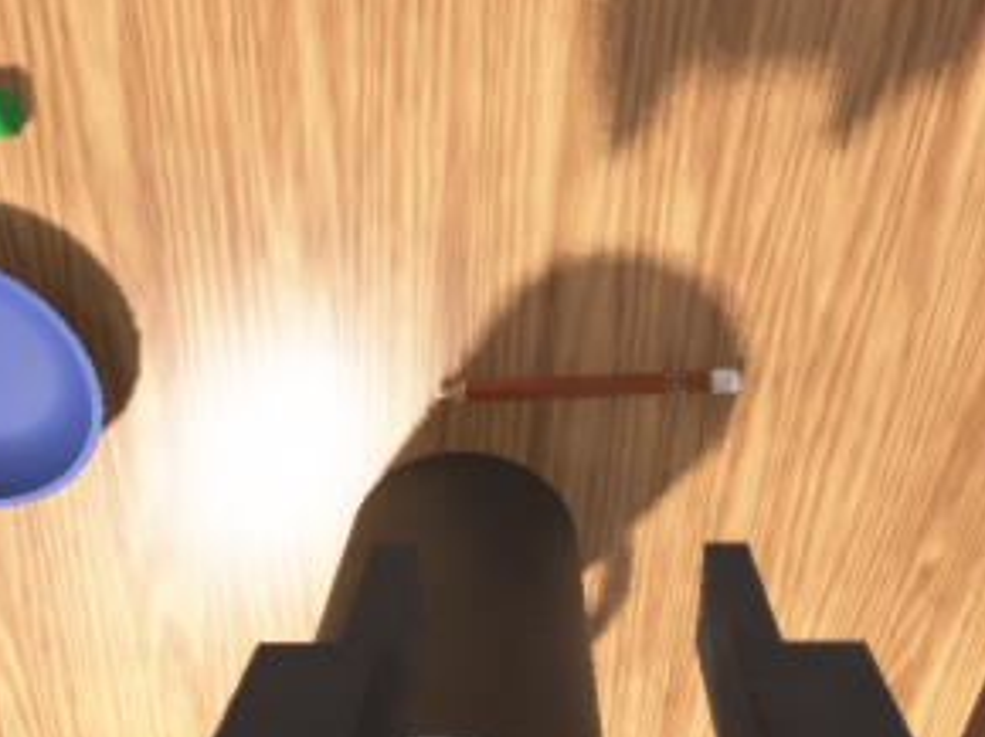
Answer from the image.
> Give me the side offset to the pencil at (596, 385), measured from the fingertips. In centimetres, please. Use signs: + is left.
-1.2
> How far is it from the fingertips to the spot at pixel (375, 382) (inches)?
4.9
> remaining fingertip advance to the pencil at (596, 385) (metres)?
0.107
